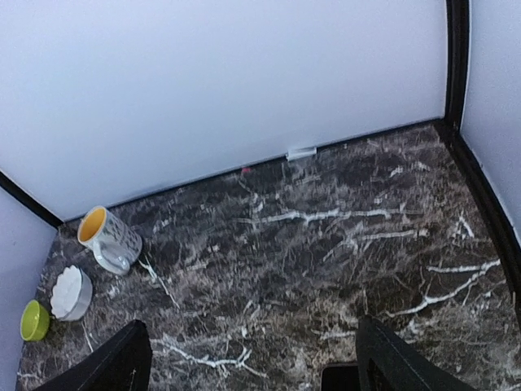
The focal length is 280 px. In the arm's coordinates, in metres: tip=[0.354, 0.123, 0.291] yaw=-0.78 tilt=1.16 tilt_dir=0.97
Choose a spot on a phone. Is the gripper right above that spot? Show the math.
Phone: pixel (339, 375)
Where the gripper would land: (336, 367)
Gap right in the image ≈ 0.002 m
Gap up in the image ≈ -0.011 m
Image right, in the arm's axes = (cos(yaw), sin(yaw)) = (cos(-0.78), sin(-0.78)) = (0.711, -0.703)
Image up, in the arm's axes = (-sin(yaw), cos(yaw)) = (0.703, 0.711)
Move = gap right * image right + gap up * image up = 0.002 * (0.711, -0.703) + (-0.011) * (0.703, 0.711) = (-0.006, -0.009) m
Target = tip + move = (0.354, 0.123) + (-0.006, -0.009) = (0.348, 0.114) m
Distance to move = sqrt((-0.006)^2 + (-0.009)^2) = 0.011 m
Lined up (within 0.02 m)? 0.011 < 0.02, so yes
